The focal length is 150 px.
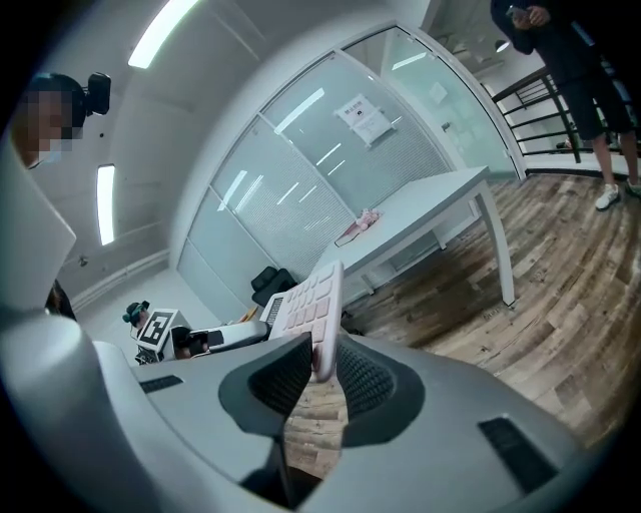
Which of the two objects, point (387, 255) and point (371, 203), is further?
point (371, 203)

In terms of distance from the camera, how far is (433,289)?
1.113 metres

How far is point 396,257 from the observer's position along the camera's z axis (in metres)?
1.613

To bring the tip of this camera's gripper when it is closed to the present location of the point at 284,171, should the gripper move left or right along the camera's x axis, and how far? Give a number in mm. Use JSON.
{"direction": "left", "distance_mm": 414}

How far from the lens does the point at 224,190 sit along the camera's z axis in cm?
171.0

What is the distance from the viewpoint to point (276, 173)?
59.64 inches

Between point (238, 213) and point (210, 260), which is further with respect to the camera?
point (210, 260)

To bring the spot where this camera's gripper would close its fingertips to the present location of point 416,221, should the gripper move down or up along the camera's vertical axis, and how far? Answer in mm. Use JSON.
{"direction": "up", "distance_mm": 187}

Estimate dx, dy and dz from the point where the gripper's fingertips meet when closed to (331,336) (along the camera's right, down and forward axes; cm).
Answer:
(1.3, 0.7, 0.4)

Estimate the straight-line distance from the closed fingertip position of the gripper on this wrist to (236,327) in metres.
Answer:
0.123

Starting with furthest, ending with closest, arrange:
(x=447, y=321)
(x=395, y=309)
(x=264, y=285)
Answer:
(x=264, y=285) → (x=395, y=309) → (x=447, y=321)

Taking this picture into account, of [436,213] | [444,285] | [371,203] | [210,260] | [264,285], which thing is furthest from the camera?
[210,260]

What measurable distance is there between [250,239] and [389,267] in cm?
176.7

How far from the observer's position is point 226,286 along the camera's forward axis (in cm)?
232.2

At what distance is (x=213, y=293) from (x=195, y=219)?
1.376 meters

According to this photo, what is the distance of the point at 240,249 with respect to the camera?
1.987m

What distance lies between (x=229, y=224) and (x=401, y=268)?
7.469 ft

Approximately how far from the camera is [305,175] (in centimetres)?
146.8

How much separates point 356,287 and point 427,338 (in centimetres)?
108.3

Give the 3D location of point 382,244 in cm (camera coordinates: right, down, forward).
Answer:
(21.8, -5.3, 54.4)

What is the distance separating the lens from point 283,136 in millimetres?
1348

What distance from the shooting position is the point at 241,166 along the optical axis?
5.101ft

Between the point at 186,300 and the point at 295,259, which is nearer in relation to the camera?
the point at 295,259

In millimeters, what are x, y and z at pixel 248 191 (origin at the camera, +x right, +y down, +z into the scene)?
(-911, -823, 1654)

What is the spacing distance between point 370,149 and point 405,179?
0.458 meters

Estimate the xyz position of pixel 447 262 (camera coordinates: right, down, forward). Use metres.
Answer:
(1.161, 0.026, 1.196)

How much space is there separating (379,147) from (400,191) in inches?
20.81
